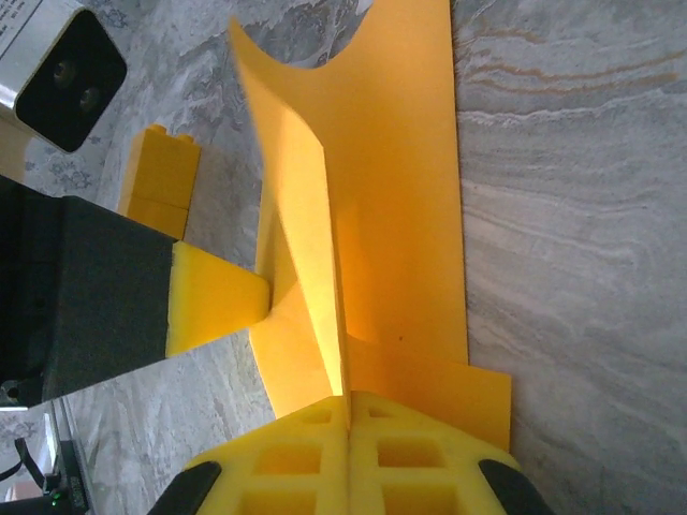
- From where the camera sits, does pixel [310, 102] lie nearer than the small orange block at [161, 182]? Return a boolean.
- true
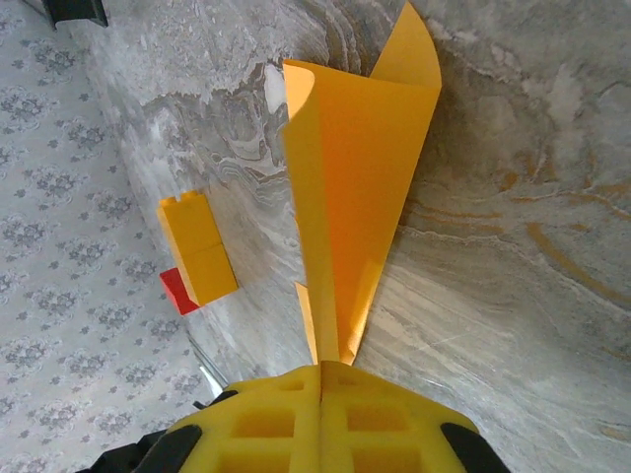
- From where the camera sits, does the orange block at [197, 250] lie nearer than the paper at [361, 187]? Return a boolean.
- false
